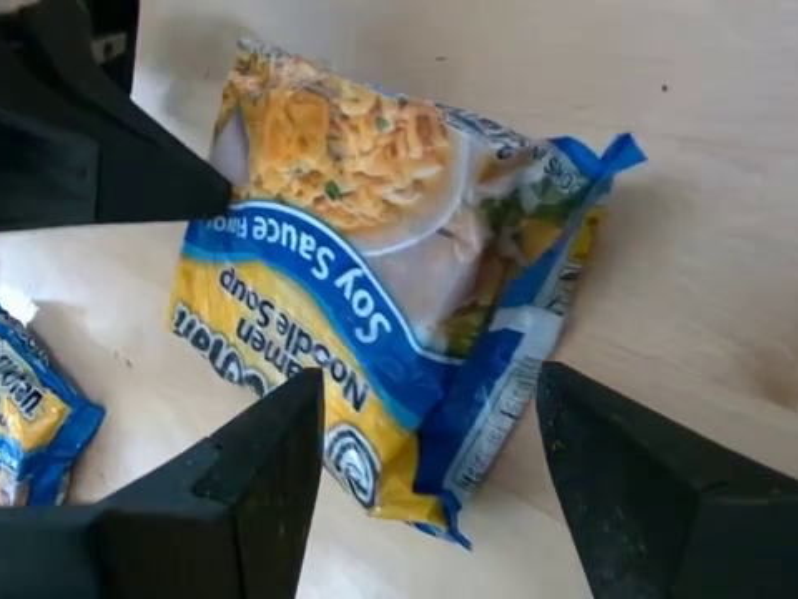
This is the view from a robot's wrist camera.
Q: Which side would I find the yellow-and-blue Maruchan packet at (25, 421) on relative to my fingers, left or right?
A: Hmm, left.
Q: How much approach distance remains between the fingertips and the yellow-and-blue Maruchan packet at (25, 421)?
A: Roughly 13.9 centimetres ahead of the tips.
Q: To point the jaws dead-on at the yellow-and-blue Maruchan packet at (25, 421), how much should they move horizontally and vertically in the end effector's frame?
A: It's 19.3 centimetres left and 9.9 centimetres down.
